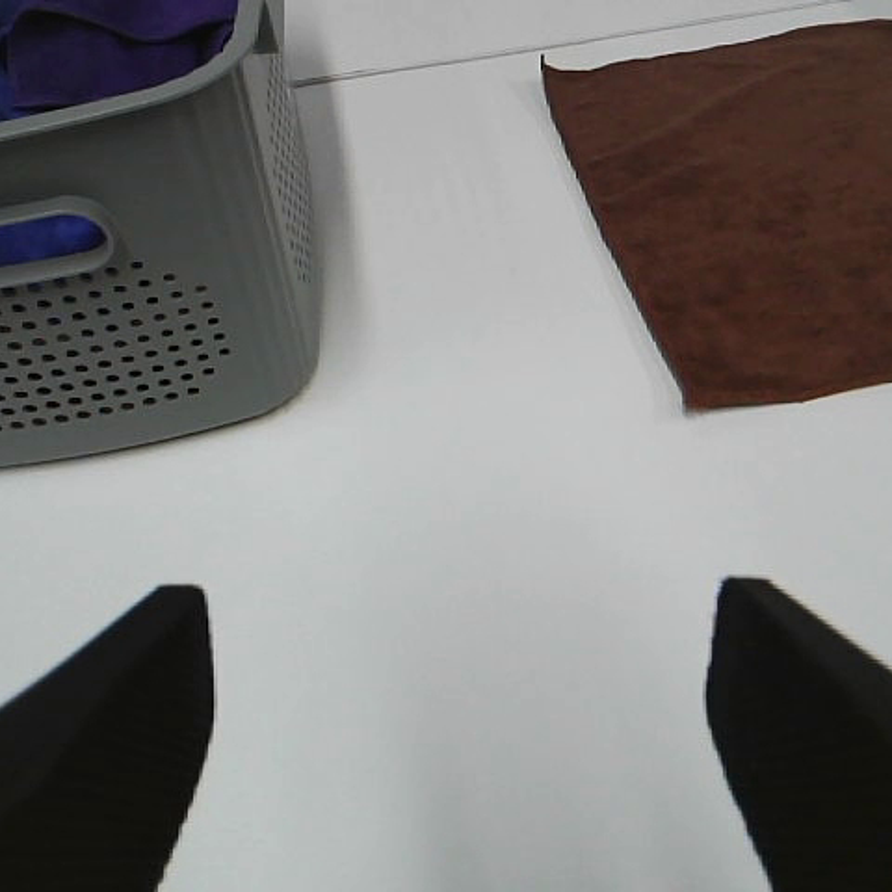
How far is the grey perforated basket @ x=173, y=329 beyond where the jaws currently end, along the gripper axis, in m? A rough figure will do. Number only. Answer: 0.29
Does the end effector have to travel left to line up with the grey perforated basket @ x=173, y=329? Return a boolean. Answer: True
